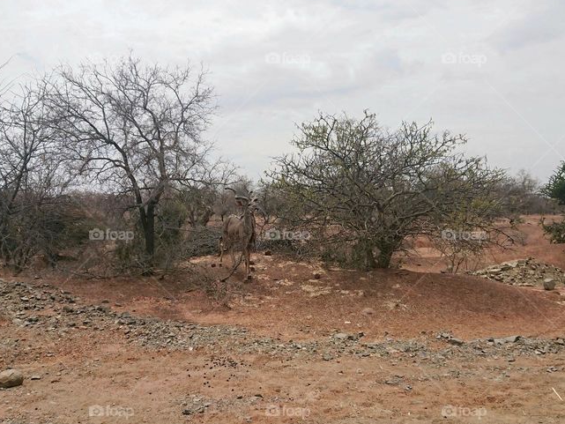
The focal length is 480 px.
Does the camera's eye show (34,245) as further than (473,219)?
Yes

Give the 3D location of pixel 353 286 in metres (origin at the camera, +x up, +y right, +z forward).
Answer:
(-1.66, 1.57, 10.76)

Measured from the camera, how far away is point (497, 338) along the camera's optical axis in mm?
7704

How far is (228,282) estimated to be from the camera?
11.3 m

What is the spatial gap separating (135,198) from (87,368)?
5.92m

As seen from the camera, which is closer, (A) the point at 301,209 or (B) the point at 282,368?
(B) the point at 282,368

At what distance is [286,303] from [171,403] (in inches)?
193

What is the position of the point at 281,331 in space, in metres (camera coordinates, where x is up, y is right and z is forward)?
(-2.04, -0.02, 8.16)

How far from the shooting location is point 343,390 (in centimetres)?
556

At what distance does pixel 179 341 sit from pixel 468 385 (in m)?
4.25

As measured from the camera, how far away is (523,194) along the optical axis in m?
22.6

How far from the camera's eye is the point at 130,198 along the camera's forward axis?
38.5 ft

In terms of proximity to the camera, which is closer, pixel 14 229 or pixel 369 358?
pixel 369 358

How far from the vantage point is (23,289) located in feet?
31.7

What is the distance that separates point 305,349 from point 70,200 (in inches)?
335

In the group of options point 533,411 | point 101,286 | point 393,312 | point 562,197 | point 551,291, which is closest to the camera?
point 533,411

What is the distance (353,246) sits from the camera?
11.8m

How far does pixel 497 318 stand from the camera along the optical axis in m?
9.33

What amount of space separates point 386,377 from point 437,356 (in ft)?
4.02

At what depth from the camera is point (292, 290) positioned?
431 inches

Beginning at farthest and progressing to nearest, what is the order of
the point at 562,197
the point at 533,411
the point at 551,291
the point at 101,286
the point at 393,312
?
the point at 562,197
the point at 551,291
the point at 101,286
the point at 393,312
the point at 533,411

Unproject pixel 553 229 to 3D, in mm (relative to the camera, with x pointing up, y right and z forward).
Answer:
(-803, 12346, 22089)

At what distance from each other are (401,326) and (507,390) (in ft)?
10.1
